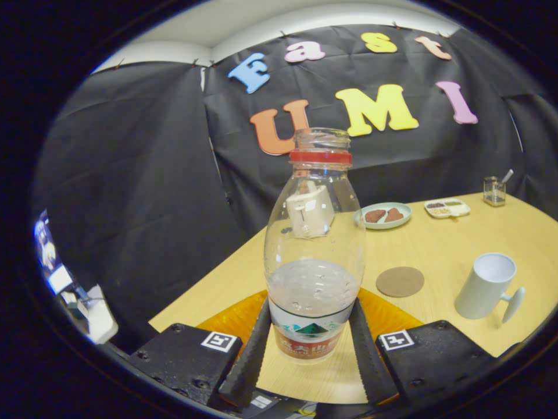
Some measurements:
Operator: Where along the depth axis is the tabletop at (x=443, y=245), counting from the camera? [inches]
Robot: 12.6 in
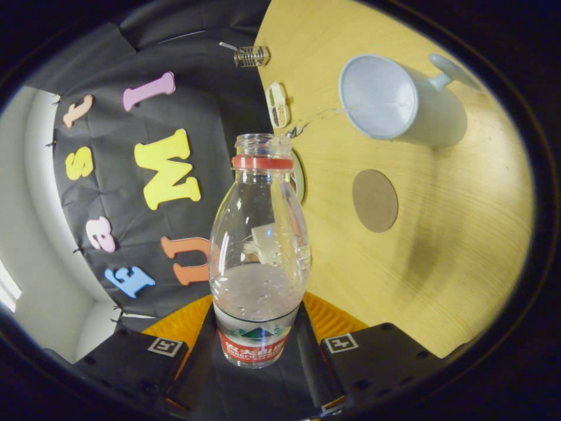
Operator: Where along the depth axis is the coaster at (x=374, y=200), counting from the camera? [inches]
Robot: 11.2 in
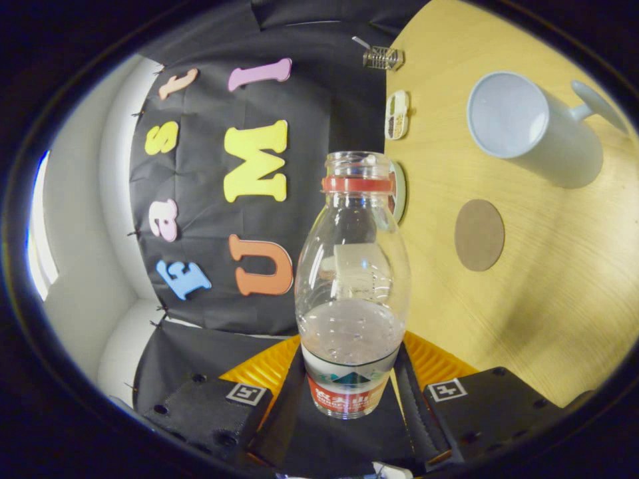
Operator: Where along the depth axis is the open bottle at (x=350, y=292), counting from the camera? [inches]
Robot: 3.4 in
